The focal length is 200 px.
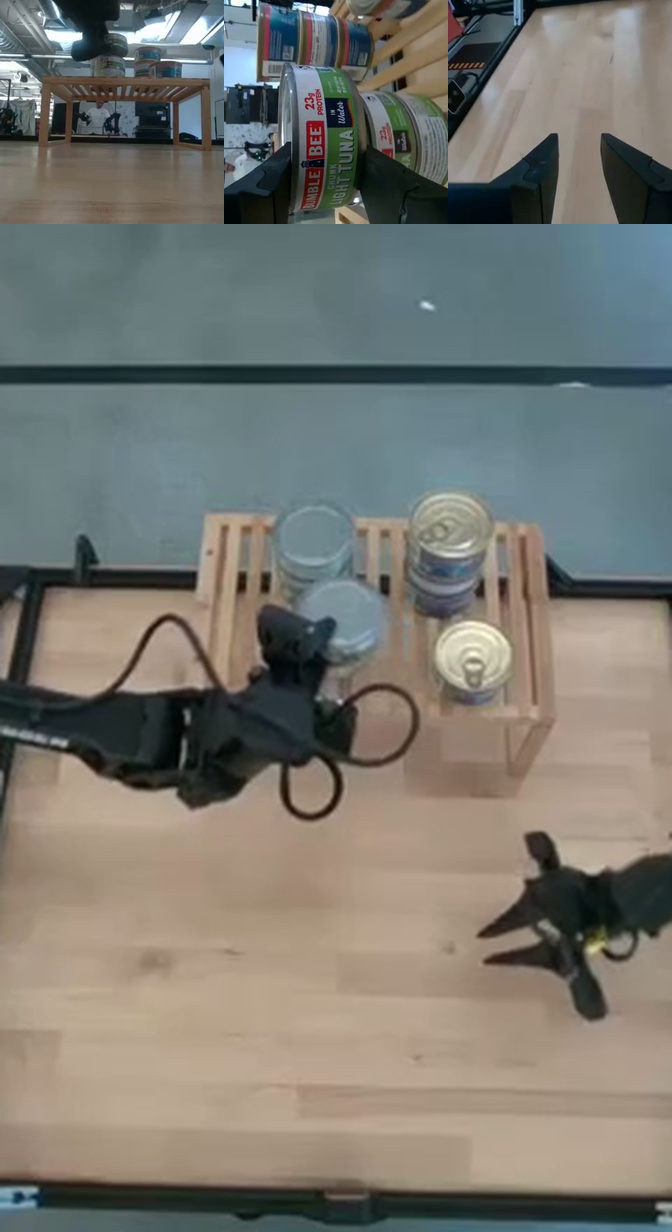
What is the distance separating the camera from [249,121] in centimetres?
263.0

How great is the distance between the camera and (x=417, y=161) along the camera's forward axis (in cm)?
13.0

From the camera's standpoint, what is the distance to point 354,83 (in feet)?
0.329

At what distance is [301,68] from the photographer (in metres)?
0.100

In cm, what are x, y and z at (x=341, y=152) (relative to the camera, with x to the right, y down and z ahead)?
(0.2, 1.7, 8.6)

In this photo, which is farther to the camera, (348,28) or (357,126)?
(348,28)

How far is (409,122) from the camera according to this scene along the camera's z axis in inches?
5.26

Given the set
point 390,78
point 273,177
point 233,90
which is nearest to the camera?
point 273,177

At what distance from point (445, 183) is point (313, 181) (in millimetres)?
115

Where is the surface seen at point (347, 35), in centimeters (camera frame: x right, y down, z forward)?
(1.2, -8.3, 22.2)

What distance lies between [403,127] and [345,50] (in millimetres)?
123

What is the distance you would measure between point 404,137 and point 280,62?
0.452ft

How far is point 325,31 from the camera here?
21.1cm

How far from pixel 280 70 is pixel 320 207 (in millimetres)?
152

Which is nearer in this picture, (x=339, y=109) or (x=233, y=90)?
(x=339, y=109)

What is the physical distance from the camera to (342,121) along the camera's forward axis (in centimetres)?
8.8

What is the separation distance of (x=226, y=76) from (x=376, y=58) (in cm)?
413.1

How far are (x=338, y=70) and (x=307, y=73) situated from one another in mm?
19

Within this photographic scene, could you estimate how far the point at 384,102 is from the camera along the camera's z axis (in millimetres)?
136

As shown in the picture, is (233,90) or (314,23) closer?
(314,23)

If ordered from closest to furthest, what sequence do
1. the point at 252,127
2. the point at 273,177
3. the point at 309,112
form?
the point at 273,177 < the point at 309,112 < the point at 252,127

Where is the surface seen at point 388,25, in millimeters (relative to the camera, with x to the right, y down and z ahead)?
(53, -89, 217)

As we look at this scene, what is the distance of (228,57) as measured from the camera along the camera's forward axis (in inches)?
148.99
